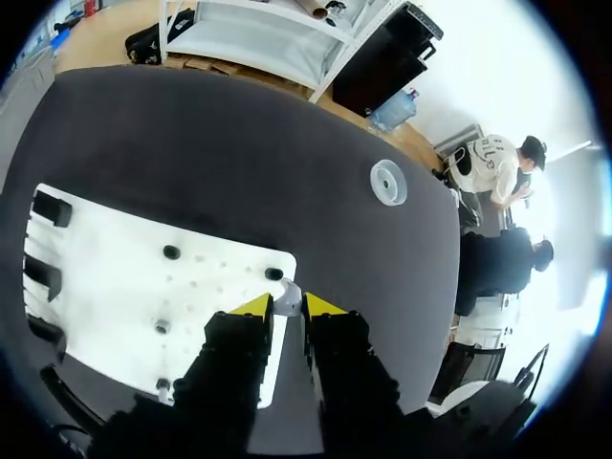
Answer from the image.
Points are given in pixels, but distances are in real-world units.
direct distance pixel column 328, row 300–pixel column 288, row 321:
4.4 centimeters.
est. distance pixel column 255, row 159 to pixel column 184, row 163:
6.6 centimeters.
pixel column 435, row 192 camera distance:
30.4 centimeters.
